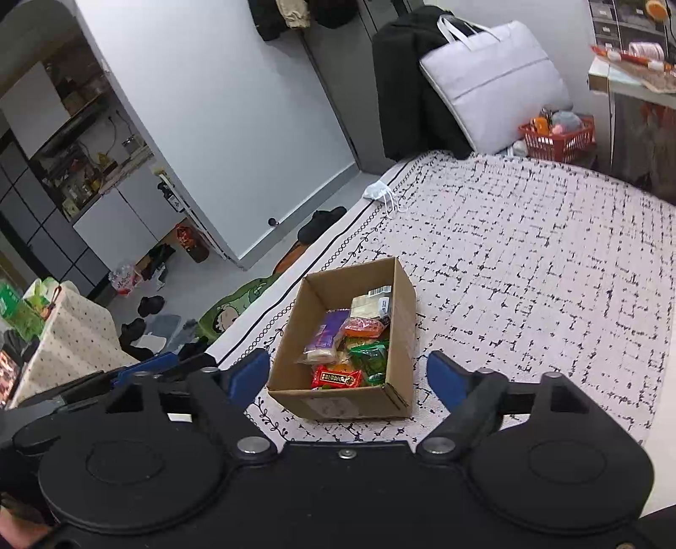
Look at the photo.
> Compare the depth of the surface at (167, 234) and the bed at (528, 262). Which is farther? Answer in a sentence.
It's the surface at (167, 234).
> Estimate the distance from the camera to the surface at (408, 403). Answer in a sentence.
I'd say 33 cm.
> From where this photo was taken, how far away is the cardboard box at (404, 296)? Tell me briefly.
About 40 cm.
